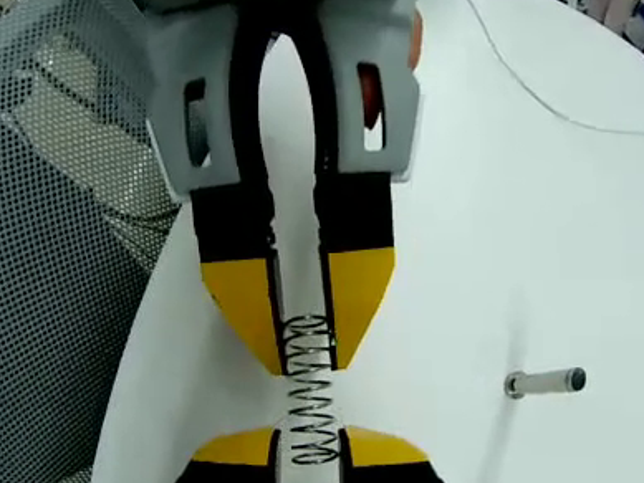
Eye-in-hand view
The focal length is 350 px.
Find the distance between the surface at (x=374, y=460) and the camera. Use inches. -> Around 3.0 in
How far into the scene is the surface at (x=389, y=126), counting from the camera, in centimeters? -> Around 9.5 cm
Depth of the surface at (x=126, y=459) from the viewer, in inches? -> Around 5.8 in
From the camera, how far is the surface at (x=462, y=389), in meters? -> Around 0.169 m
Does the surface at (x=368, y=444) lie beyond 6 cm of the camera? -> Yes
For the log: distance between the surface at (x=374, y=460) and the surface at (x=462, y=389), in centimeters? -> Around 11.5 cm
